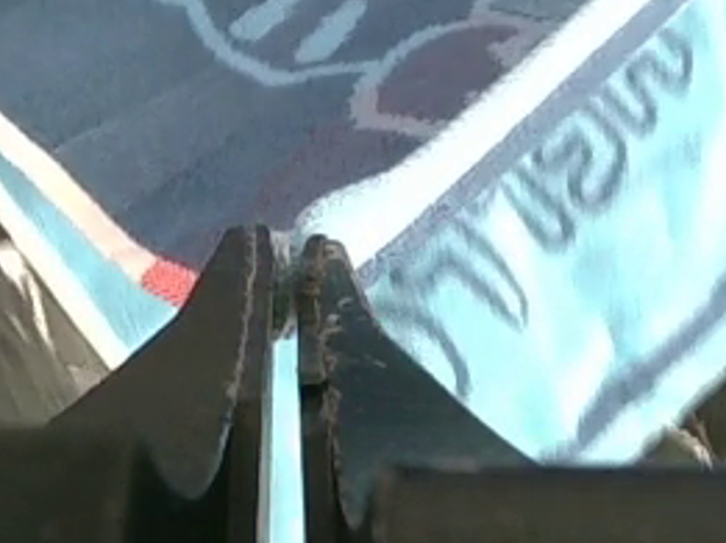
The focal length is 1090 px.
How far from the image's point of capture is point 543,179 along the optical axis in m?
0.35

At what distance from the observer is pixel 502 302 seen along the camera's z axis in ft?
1.13

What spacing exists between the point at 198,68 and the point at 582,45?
118 millimetres

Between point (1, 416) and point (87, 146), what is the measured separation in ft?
0.27

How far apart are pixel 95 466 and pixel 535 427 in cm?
32.5

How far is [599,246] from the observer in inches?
14.10

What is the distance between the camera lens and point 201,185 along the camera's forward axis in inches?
9.23

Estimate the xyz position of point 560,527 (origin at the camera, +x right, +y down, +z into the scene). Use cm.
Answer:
(0.6, 0.7, 3.4)

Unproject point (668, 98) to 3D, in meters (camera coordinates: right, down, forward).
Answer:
(0.102, -0.058, 0.365)

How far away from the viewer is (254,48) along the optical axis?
273 millimetres

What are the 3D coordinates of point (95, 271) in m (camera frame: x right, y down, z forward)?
(-0.072, 0.000, 0.289)

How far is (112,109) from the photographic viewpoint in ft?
0.84

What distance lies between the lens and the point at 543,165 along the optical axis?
13.62 inches

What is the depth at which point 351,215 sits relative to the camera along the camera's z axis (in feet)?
0.50

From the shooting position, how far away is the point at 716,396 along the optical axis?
385 mm

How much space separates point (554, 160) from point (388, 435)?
0.28 m
